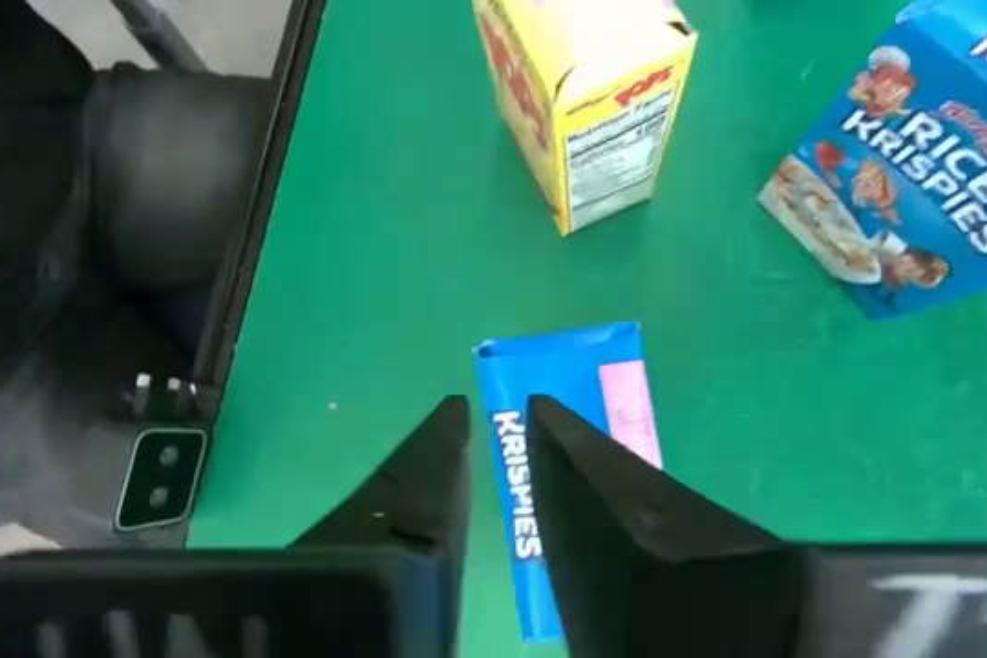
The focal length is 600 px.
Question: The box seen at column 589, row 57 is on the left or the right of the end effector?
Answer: Pretty sure it's right.

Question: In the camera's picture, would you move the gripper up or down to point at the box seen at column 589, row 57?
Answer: Should be up.

